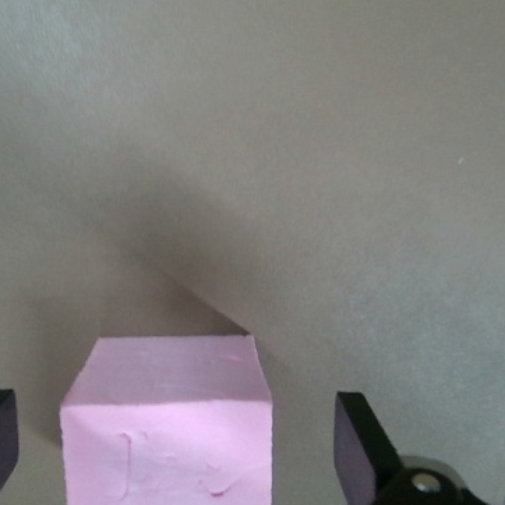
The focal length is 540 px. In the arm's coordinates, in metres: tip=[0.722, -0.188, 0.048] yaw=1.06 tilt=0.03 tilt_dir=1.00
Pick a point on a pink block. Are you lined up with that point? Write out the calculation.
Pink block: pixel (166, 417)
Spot straight below the gripper: (175, 422)
Gap right in the image ≈ -0.002 m
Gap up in the image ≈ 0.005 m
Image right, in the arm's axes = (cos(yaw), sin(yaw)) = (cos(1.06), sin(1.06)) = (0.489, 0.872)
Image up, in the arm's axes = (-sin(yaw), cos(yaw)) = (-0.872, 0.489)
Move = gap right · image right + gap up · image up = -0.002 · (0.489, 0.872) + 0.005 · (-0.872, 0.489) = (-0.005, 0.001) m
Goal = tip + move = (0.722, -0.188) + (-0.005, 0.001) = (0.717, -0.187) m
Distance to move = √((-0.005)² + 0.001²) = 0.005 m
Lined up (within 0.02 m)? 0.005 < 0.02, so yes
